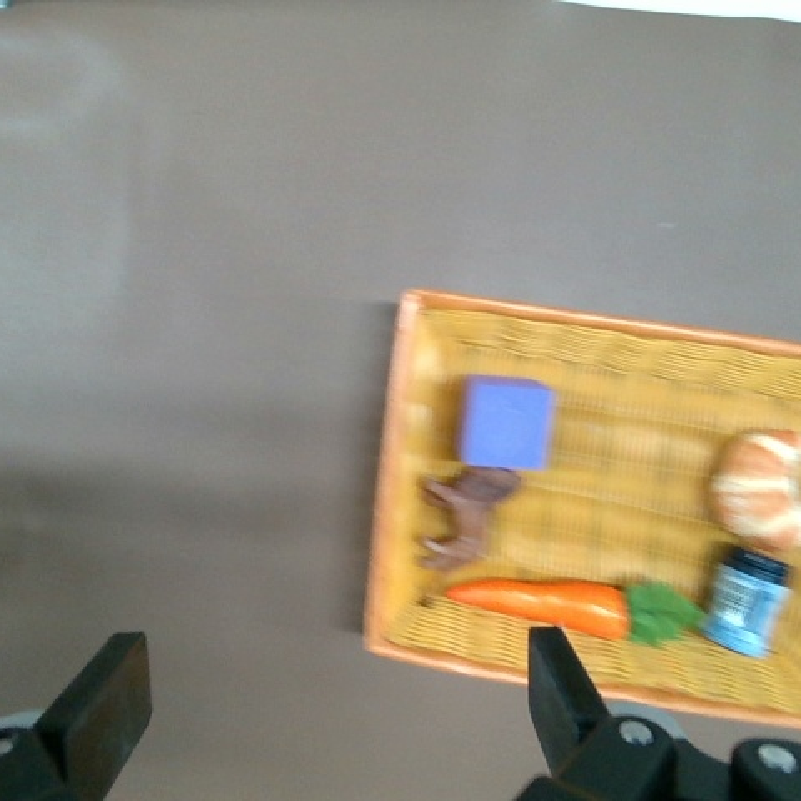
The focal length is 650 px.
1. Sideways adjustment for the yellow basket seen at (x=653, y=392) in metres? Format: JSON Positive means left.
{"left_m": -0.238}
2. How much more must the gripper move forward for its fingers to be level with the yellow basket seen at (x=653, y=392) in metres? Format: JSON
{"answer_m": 0.374}
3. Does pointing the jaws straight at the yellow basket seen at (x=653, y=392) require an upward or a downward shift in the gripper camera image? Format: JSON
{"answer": "up"}
